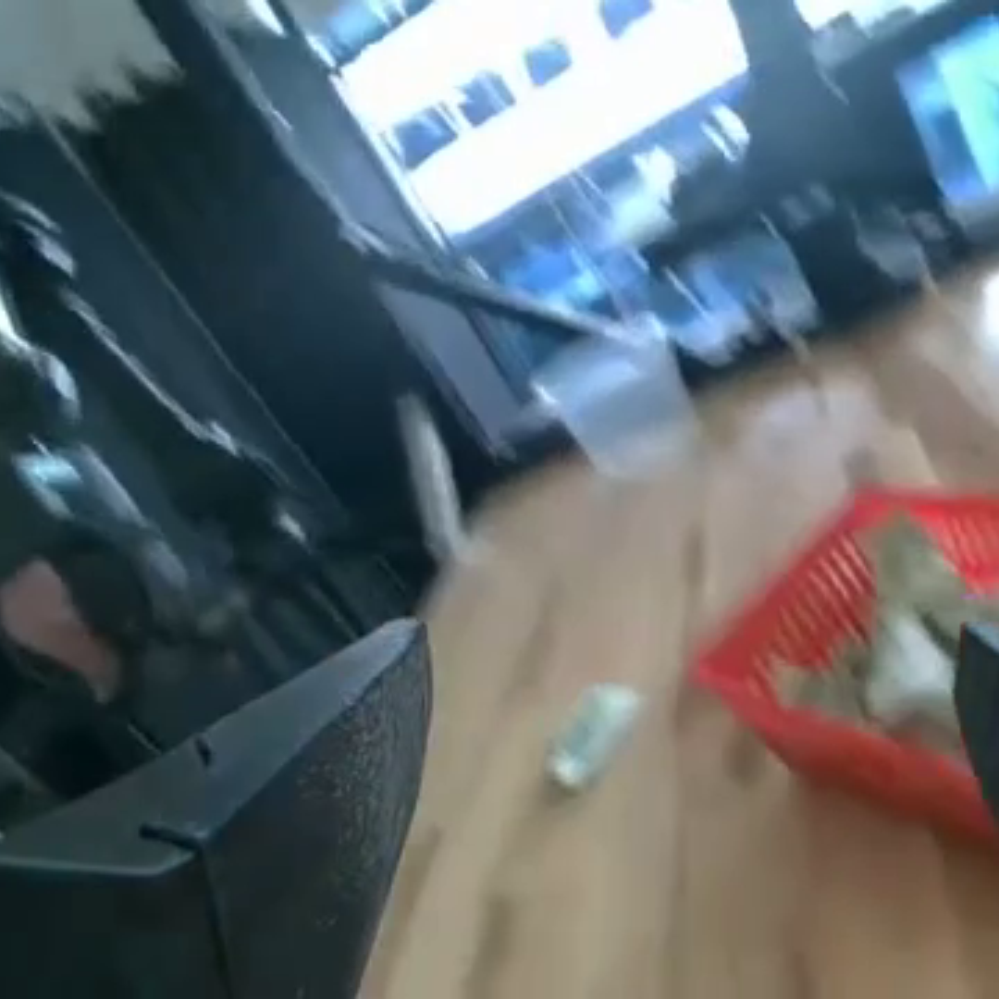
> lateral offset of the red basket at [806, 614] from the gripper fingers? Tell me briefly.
62mm to the right, roughly.
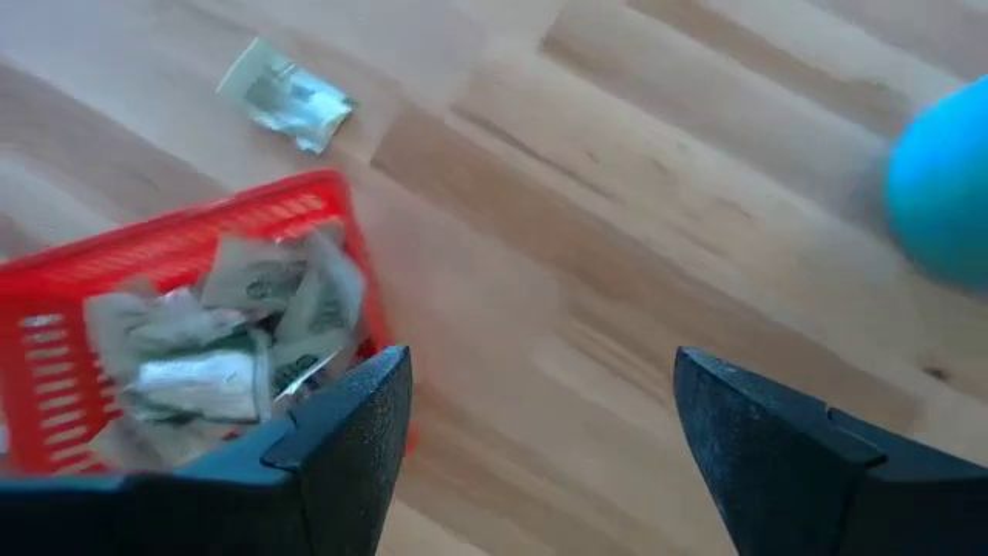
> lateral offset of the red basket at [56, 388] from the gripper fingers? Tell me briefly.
200mm to the left, roughly.
